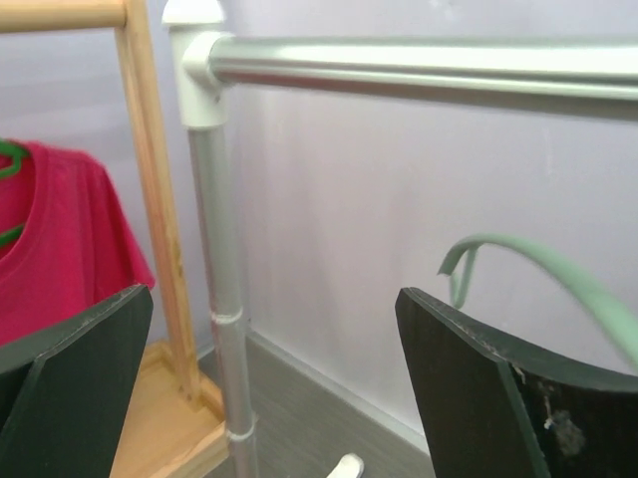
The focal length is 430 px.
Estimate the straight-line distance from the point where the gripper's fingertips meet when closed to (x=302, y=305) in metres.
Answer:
0.582

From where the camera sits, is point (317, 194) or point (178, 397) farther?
point (178, 397)

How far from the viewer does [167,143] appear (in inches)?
25.82

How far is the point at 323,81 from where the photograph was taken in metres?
0.163

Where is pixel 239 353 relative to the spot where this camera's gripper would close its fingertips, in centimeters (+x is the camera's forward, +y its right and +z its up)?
(14.8, -3.8, -6.0)

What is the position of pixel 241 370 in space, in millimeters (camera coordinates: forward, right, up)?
(304, -56, -95)

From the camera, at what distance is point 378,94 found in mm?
154

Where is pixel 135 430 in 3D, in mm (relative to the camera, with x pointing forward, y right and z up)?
(608, -272, -284)

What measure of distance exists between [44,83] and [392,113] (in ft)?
1.367

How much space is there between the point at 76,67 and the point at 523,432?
607mm

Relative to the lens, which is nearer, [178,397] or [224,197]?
[224,197]

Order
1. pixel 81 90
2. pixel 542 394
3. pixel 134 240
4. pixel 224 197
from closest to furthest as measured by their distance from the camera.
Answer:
pixel 542 394 < pixel 224 197 < pixel 81 90 < pixel 134 240

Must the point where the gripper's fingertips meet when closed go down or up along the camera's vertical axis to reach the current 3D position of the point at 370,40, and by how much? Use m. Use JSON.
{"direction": "up", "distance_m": 0.087}

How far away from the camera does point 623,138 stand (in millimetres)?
381

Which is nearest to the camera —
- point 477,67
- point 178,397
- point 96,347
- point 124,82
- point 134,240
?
point 96,347

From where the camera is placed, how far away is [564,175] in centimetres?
41.7

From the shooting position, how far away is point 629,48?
0.106 m

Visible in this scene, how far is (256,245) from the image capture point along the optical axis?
0.747 m

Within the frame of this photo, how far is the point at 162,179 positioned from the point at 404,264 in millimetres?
316

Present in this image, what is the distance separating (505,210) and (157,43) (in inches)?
19.51

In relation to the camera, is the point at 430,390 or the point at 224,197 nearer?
the point at 430,390

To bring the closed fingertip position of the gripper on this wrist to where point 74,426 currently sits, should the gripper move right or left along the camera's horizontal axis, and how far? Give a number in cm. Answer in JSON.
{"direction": "left", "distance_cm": 3.8}

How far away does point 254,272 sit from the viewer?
77.8 cm

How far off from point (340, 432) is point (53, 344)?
61.9 centimetres

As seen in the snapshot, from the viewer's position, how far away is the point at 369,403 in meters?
0.689

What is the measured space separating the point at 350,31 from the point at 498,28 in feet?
0.539

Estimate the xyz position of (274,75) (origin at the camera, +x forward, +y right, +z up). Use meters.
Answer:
(0.176, -0.018, 0.067)
